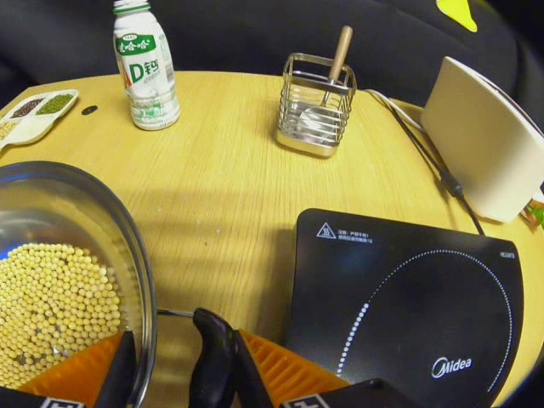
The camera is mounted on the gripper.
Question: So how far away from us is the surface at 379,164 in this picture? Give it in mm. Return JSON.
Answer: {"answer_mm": 345}

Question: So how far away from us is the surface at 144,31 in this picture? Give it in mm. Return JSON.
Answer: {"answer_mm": 215}

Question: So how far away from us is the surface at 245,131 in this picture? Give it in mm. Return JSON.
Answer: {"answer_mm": 349}

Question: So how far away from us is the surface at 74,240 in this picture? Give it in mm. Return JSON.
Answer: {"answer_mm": 171}

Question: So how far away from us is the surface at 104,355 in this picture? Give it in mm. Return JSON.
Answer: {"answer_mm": 87}

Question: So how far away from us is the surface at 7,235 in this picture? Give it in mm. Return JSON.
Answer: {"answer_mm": 153}

